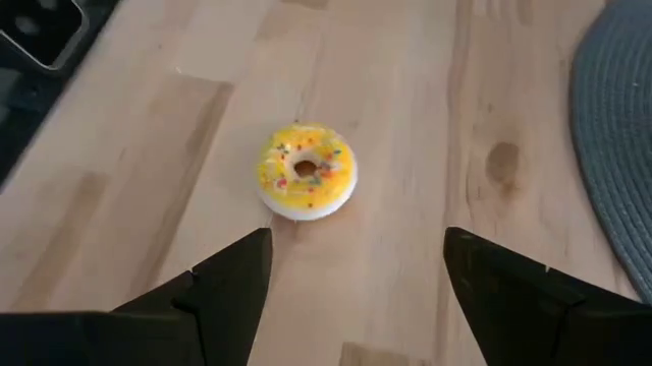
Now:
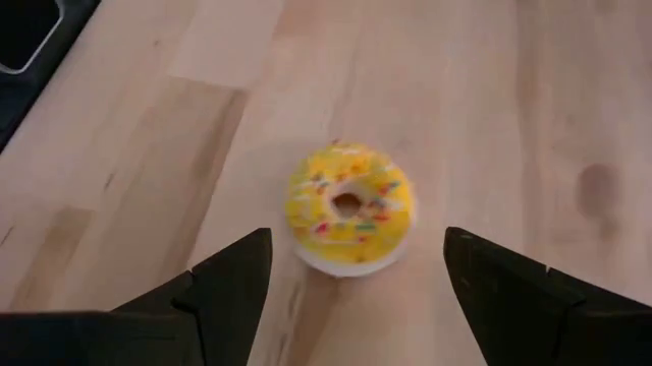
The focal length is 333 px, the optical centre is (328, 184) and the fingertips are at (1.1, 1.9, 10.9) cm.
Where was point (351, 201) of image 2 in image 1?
[308, 166]
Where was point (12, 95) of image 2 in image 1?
[47, 85]
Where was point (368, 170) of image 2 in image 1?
[319, 141]
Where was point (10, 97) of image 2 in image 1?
[46, 87]
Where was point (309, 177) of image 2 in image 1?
[275, 146]
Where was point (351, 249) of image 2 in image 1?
[304, 198]
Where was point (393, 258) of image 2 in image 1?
[337, 205]
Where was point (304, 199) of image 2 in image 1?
[270, 162]
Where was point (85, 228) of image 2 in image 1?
[102, 191]
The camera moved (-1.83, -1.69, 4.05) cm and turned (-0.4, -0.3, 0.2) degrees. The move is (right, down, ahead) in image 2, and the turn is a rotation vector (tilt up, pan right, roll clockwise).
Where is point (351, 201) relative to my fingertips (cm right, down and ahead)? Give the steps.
Match in image 1: (308, 166)
Lens distortion: small
Corrected for the turn = (308, 166) rotated by (0.4, 0.3, -0.2) degrees = (310, 164)
Disparity in x = 310 - 351 = -41 px
Pixels from centre = 310 - 328 = -18 px
Depth = (focal length · move right - pixels from centre · move ahead) / disparity = (333 · (-1.83) - (-18) · 4.05) / (-41) = (-609.39 - (-72.9)) / (-41) = -536.49 / (-41) = 13.1 cm
Right of the camera = (x - centre x) · depth / focal length = (351 - 328) · 13.1 / 333 = 0.9 cm
Down from the camera = (y - centre y) · depth / focal length = (201 - 184) · 13.1 / 333 = 0.7 cm
From the fingertips = (right, down, depth) - fingertips = (0.9, 0.7, 13.1) - (1.1, 1.9, 10.9) = (-0.2, -1.2, 2.2) cm
Would closing now pinch that exact spot? no
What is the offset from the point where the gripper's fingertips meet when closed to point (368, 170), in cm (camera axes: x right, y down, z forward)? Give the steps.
Match in image 1: (319, 141)
Lens distortion: small
Corrected for the turn = (319, 141) rotated by (0.4, 0.3, -0.2) degrees = (321, 139)
Disparity in x = 321 - 368 = -47 px
Pixels from centre = 321 - 328 = -7 px
Depth = (focal length · move right - pixels from centre · move ahead) / disparity = (333 · (-1.83) - (-7) · 4.05) / (-47) = (-609.39 - (-28.35)) / (-47) = -581.04 / (-47) = 12.4 cm
Right of the camera = (x - centre x) · depth / focal length = (368 - 328) · 12.4 / 333 = 1.5 cm
Down from the camera = (y - centre y) · depth / focal length = (170 - 184) · 12.4 / 333 = -0.5 cm
From the fingertips = (right, down, depth) - fingertips = (1.5, -0.5, 12.4) - (1.1, 1.9, 10.9) = (0.4, -2.4, 1.5) cm
Would closing now pinch that exact spot? no
